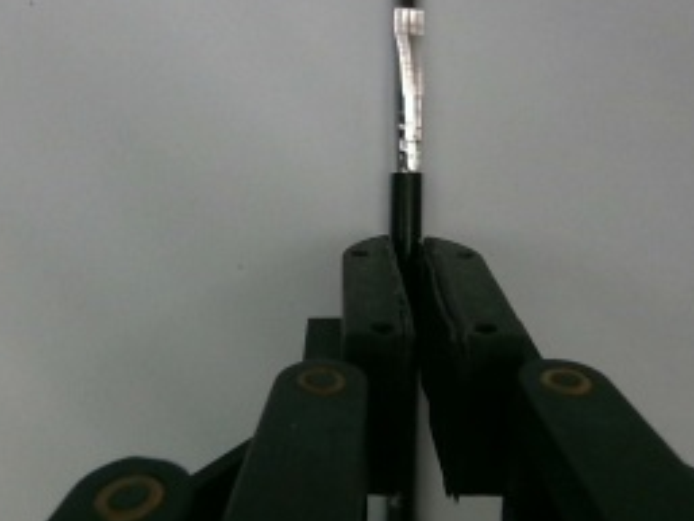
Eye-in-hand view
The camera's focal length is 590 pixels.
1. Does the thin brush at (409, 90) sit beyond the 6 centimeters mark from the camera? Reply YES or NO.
YES
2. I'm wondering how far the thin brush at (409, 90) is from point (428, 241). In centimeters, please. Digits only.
2.9
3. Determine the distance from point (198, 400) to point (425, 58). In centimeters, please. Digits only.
7.6
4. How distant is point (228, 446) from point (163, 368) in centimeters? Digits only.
1.9
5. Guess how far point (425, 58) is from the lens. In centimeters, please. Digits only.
10.7
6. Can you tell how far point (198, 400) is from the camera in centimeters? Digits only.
11.1
